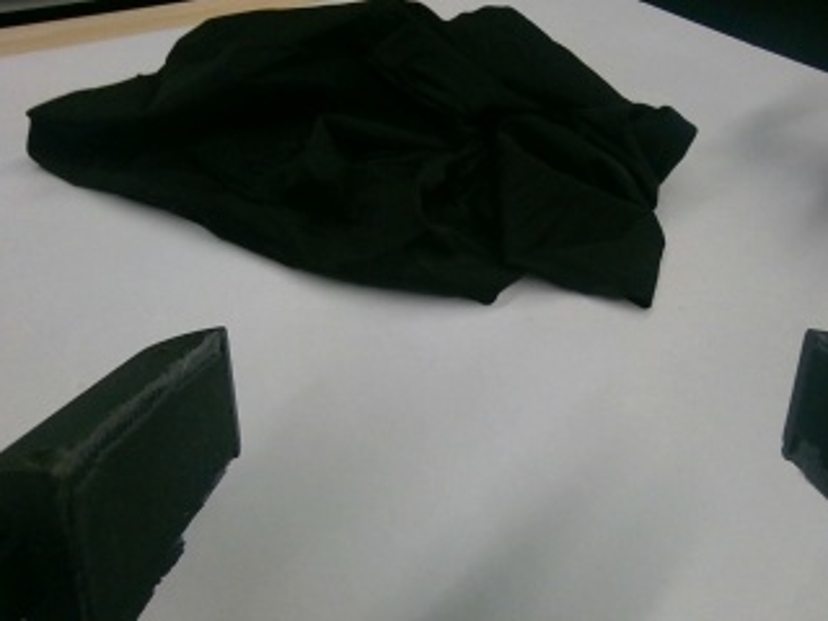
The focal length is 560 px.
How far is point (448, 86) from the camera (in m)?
0.270
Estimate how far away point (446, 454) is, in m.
0.190
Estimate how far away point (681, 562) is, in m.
0.175
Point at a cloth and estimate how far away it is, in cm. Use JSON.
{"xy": [379, 143], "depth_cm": 26.3}
